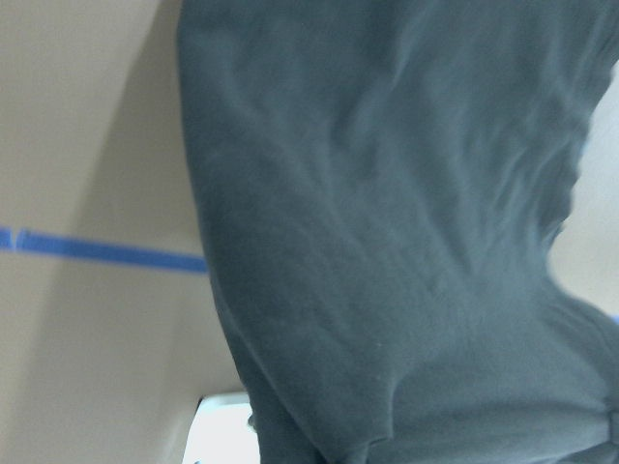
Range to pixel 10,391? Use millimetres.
roughly 226 millimetres
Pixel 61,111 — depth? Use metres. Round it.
roughly 0.20 metres
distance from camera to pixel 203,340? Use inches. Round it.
roughly 11 inches
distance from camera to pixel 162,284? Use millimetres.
roughly 246 millimetres
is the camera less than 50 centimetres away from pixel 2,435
yes
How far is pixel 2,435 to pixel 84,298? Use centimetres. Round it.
roughly 8 centimetres
